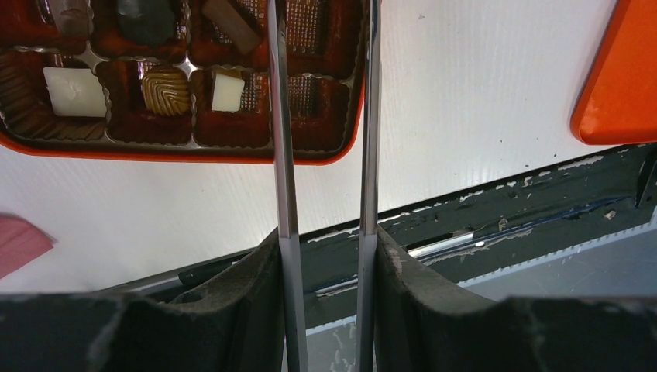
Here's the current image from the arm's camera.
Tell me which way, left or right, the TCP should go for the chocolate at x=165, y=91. left
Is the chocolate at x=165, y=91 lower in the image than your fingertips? no
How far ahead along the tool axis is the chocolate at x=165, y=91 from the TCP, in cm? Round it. 9cm
